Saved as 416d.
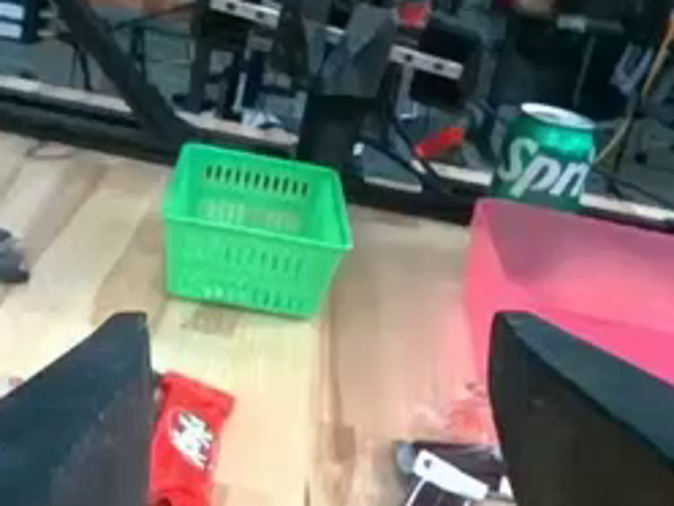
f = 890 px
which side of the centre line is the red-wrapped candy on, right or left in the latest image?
Left
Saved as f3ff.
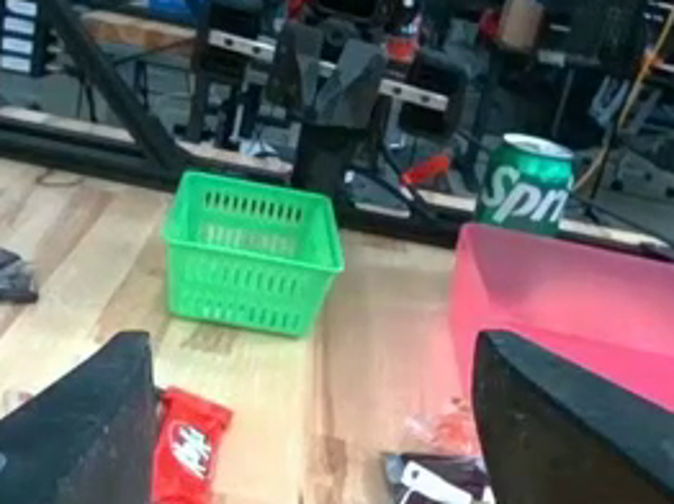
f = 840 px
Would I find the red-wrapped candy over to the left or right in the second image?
Left
